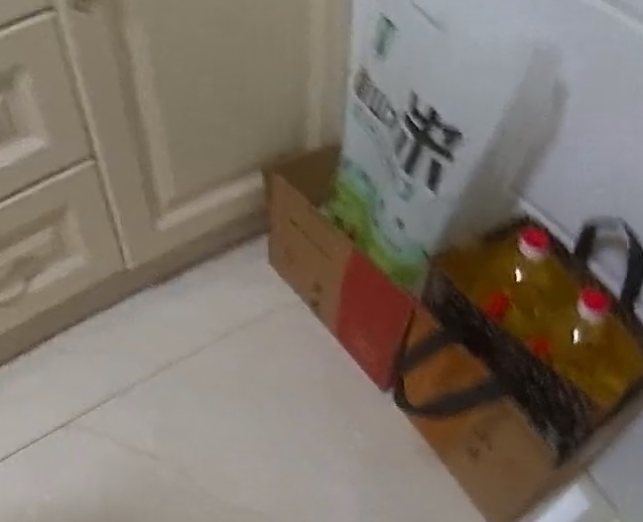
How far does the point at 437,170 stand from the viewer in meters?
0.631

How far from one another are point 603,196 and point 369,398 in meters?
0.407

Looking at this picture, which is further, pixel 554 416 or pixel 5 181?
pixel 5 181

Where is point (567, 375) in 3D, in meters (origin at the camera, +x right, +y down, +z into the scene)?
(0.266, 0.106, 0.633)

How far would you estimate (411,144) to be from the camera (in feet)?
2.100

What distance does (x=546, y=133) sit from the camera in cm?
64.0

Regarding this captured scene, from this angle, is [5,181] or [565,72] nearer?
[565,72]

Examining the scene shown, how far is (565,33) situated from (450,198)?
0.216m

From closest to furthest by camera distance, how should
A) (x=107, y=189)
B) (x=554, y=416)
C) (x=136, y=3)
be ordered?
(x=554, y=416), (x=136, y=3), (x=107, y=189)

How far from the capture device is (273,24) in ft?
2.659

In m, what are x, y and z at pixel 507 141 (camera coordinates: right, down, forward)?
(0.190, -0.131, 0.618)

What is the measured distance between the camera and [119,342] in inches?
33.65

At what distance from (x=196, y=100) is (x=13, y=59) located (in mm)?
259

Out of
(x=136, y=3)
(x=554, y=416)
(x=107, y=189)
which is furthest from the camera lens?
(x=107, y=189)

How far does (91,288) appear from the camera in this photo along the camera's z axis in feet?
3.000

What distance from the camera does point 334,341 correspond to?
881 millimetres

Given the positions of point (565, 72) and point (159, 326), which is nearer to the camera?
point (565, 72)

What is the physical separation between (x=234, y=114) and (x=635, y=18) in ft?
1.820

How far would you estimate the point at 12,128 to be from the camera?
0.667 meters

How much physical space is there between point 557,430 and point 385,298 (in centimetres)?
25.9

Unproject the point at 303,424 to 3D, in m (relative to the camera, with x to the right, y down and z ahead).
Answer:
(-0.023, 0.208, 0.782)

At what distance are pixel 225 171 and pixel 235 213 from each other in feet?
0.288

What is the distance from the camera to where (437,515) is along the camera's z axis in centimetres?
70.6
